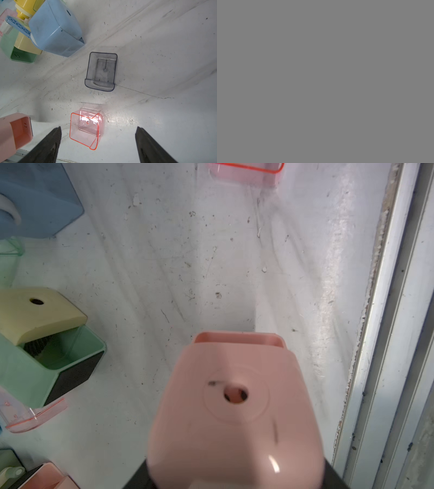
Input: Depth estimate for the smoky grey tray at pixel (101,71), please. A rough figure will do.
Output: Close to 19 cm.
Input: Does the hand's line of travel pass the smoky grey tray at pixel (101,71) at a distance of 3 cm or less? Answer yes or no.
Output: yes
